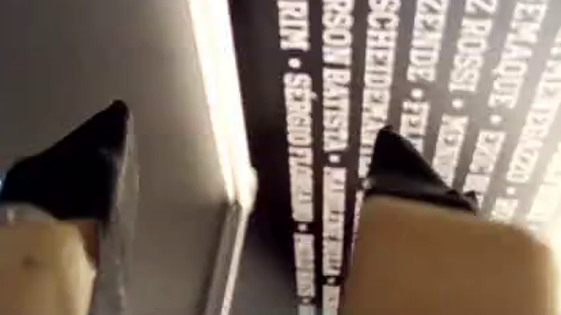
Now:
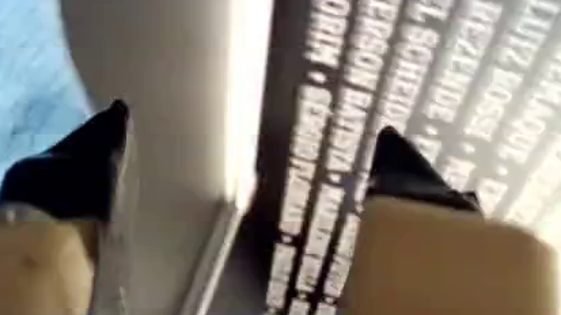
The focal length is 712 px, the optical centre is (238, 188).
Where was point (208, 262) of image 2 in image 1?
[223, 264]
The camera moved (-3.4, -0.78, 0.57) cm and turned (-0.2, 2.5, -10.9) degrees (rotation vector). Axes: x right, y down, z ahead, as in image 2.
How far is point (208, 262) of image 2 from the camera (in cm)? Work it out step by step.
In image 1: (223, 264)
Lens distortion: small
Without the rotation = (223, 264) rotated by (0.2, -2.5, 10.9) degrees = (178, 255)
Parallax in x = 178 - 208 = -30 px
Pixels from centre = 178 - 238 = -60 px
Depth = (focal length · move right - pixels from centre · move ahead) / parallax = (712 · (-3.4) - (-60) · 0.57) / (-30) = (-2420.8 - (-34.2)) / (-30) = -2386.6 / (-30) = 79.6 cm
